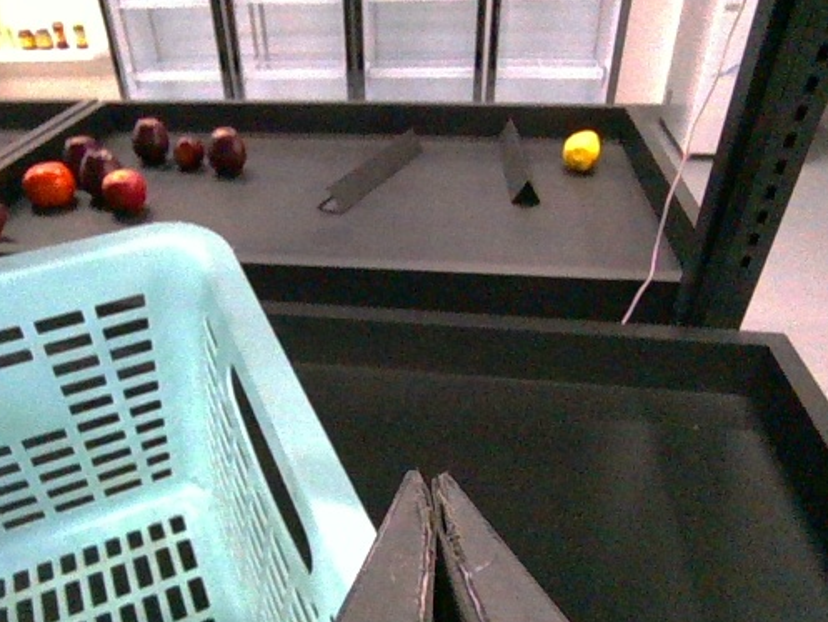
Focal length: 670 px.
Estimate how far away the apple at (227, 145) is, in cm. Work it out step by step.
Real span ≈ 9.8 cm
Edge pixels: (227, 127), (227, 175)
Span in pixels = 175 − 127 = 48 px
Distance from the camera = focal length × real span / span in pixels = 670 × 9.8 / 48 = 136.8 cm
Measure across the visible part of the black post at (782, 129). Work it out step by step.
Real span ≈ 7.9 cm
Edge pixels: (731, 109), (811, 141)
Span in pixels = √((811 − 731)² + (141 − 109)²) = 86 px
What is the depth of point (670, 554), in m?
0.583
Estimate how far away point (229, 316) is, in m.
0.296
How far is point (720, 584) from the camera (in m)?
0.554
